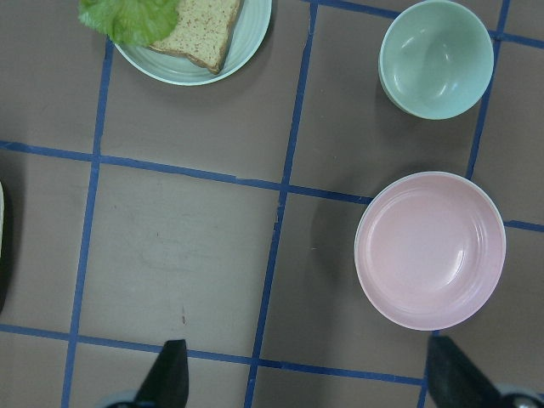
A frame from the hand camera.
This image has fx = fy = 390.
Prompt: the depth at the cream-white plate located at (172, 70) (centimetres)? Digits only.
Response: 48.8

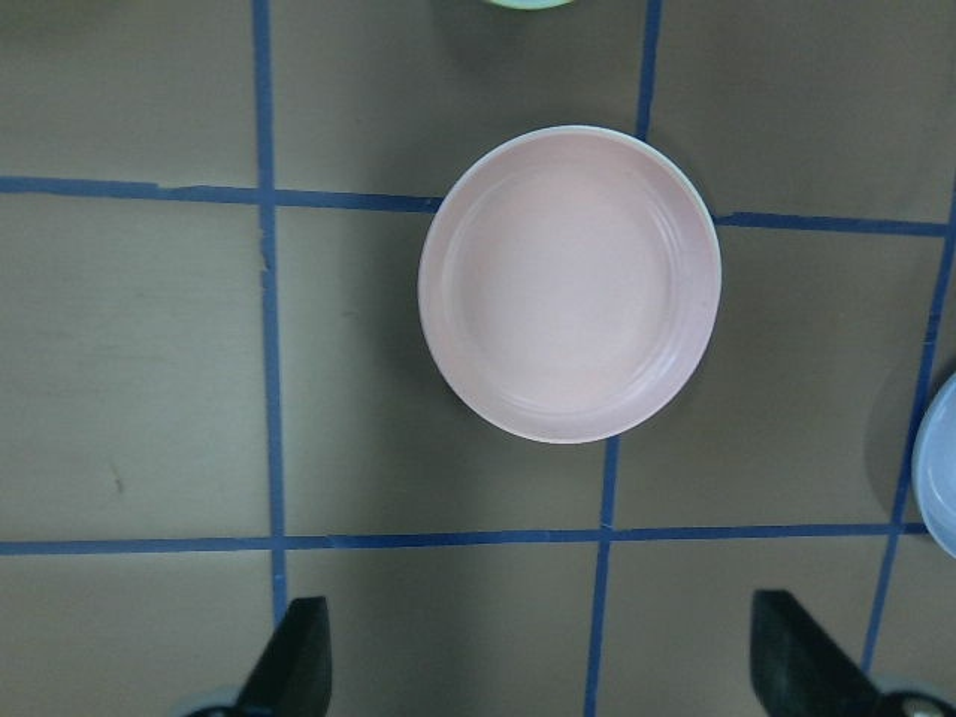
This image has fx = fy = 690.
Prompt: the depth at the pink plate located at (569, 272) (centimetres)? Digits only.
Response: 47.6

